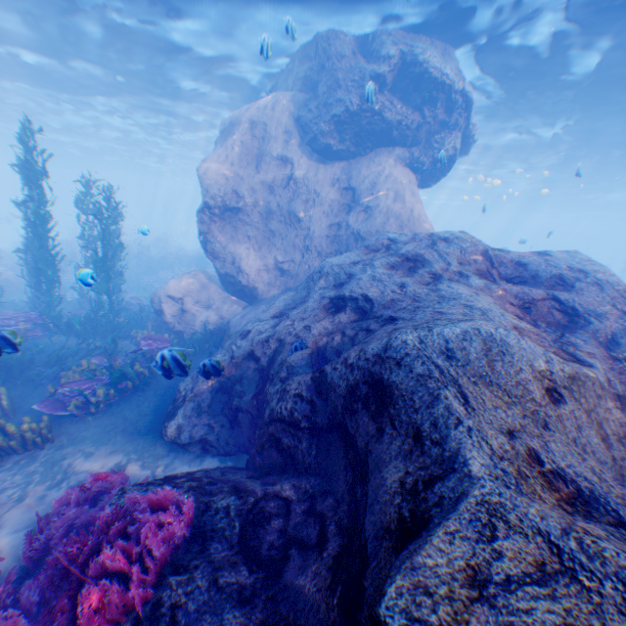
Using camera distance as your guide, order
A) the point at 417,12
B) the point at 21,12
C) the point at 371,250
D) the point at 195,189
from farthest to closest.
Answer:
the point at 195,189 → the point at 21,12 → the point at 417,12 → the point at 371,250

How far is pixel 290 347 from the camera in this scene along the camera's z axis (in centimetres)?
641

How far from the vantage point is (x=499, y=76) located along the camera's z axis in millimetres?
13859

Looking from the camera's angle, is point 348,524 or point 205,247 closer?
point 348,524

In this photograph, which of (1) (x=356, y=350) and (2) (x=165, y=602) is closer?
(2) (x=165, y=602)

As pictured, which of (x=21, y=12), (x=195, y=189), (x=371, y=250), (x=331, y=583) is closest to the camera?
(x=331, y=583)

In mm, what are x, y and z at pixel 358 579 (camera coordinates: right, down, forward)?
(365, 2141, 2514)

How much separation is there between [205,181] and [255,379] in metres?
8.22

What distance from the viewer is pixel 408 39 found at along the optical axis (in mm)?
11438

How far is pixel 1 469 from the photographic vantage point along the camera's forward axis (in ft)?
19.5

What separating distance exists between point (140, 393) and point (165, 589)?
5928 millimetres

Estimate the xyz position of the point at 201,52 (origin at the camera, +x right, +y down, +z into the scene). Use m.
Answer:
(-5.04, -11.83, 14.20)

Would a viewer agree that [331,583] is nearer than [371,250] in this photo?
Yes

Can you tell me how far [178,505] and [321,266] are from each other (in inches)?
263

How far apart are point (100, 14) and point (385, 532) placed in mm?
18772

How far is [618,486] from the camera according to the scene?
2.48 metres

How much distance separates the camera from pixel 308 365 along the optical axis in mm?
5844

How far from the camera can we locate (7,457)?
625 cm

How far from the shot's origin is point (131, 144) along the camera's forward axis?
33.1 metres

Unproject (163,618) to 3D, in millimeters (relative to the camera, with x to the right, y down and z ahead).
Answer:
(-1274, 2611, 2674)

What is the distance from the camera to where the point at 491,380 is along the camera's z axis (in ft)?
10.4

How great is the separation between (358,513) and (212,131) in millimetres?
29766

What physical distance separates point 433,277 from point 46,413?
9472mm
